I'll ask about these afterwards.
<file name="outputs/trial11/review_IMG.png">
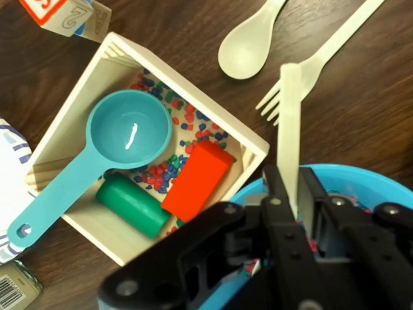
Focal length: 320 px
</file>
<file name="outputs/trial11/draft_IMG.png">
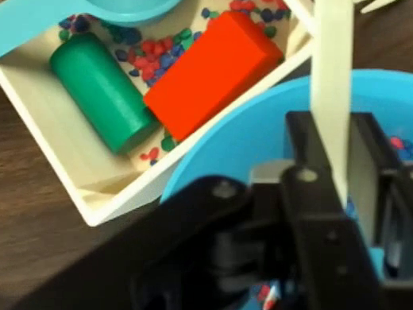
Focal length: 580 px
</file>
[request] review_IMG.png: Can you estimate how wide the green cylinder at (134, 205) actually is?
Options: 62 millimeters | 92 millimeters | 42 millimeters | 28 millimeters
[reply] 28 millimeters
